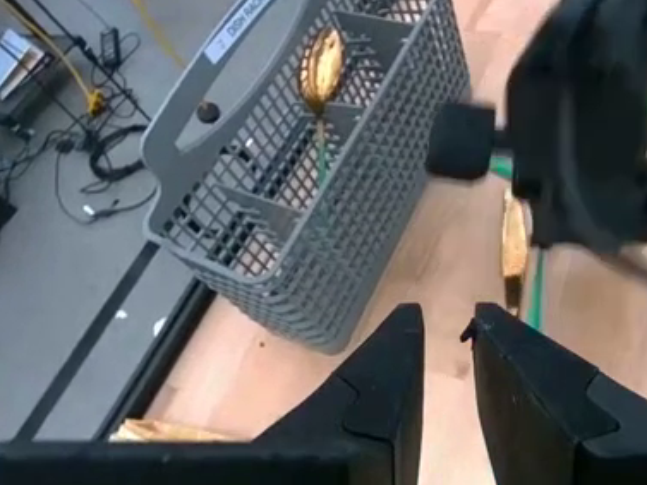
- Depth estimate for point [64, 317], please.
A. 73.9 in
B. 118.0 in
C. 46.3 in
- A.
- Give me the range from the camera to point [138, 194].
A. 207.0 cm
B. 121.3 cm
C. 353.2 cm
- A.
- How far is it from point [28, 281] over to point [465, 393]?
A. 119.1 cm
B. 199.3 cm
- B.
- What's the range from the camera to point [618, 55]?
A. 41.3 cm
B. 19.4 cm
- B.
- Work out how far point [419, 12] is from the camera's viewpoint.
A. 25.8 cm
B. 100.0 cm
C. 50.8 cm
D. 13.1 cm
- C.
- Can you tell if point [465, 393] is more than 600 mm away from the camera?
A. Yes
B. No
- B.
